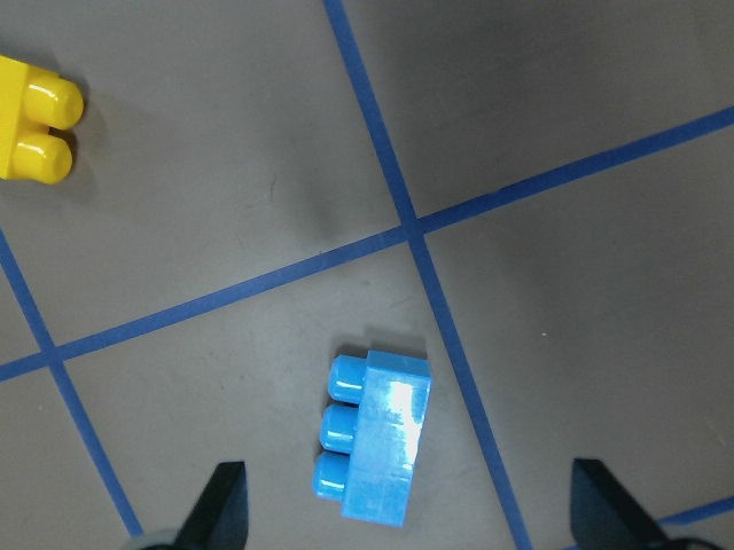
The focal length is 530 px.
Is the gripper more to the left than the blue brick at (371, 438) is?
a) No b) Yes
a

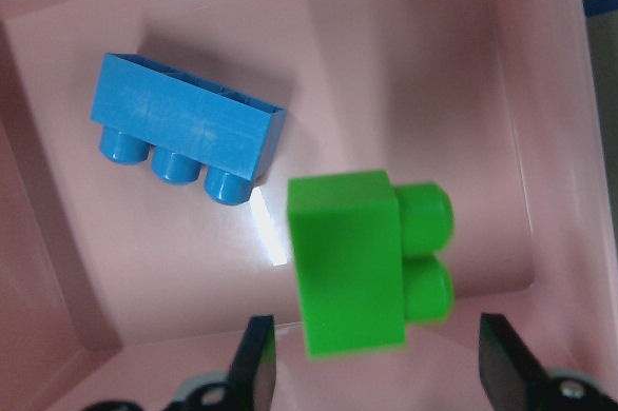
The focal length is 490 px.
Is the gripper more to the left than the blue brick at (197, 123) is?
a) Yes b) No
b

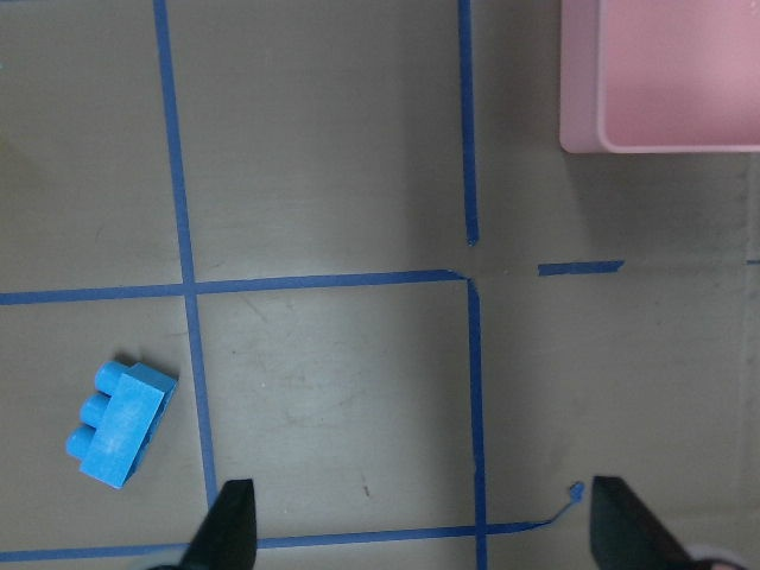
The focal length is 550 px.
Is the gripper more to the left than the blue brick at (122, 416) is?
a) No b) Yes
a

